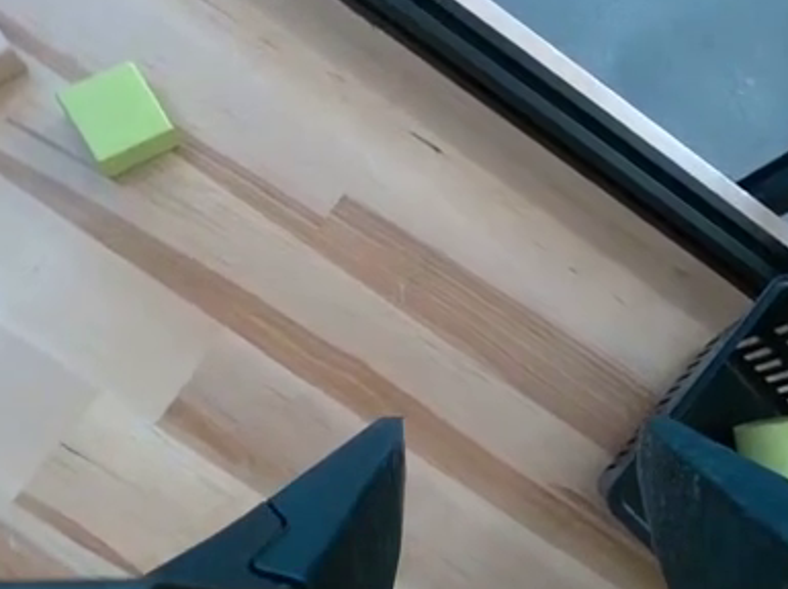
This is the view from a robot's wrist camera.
Is the light green block near (111, 105) closest to the left or right edge of the photo? Answer: left
Mirror this picture across its horizontal midline: is the light green block near (111, 105) now left or right of centre? Answer: left
If an object sitting exactly at the photo's centre swapped places with the black basket near (784, 367), which way would the black basket near (784, 367) move, left or right? Answer: left
